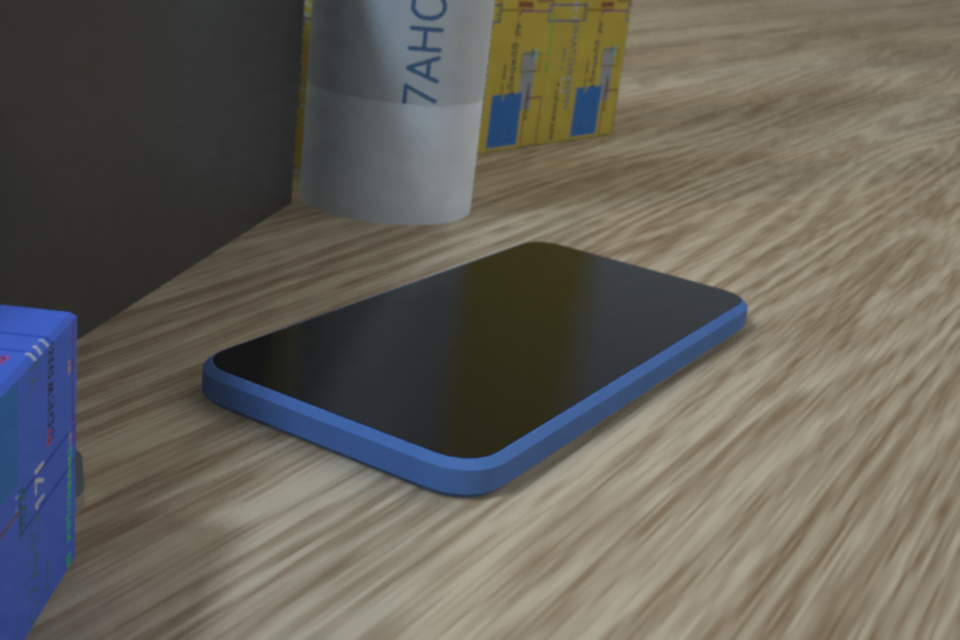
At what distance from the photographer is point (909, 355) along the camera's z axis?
0.347m

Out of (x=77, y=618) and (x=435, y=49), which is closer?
(x=77, y=618)

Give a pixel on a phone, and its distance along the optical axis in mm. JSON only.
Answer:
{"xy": [475, 363], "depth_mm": 280}

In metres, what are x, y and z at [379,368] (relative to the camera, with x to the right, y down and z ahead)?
(-0.022, 0.010, 0.271)

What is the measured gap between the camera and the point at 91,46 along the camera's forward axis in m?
0.271

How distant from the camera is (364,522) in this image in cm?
22.4

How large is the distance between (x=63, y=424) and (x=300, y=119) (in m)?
0.292

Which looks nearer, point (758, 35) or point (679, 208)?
point (679, 208)

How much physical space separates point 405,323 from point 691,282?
10.0 centimetres

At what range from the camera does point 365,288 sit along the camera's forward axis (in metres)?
0.347

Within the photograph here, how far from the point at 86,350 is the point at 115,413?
0.035 metres

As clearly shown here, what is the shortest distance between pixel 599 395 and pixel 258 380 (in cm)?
7.3

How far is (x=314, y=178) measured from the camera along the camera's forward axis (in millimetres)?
418

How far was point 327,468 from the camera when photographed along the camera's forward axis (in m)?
0.242

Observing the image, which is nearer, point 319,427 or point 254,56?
point 319,427

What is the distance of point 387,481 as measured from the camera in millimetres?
239

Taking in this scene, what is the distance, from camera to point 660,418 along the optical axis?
28.4 centimetres

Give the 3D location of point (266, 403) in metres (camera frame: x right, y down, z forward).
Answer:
(-0.043, 0.017, 0.253)
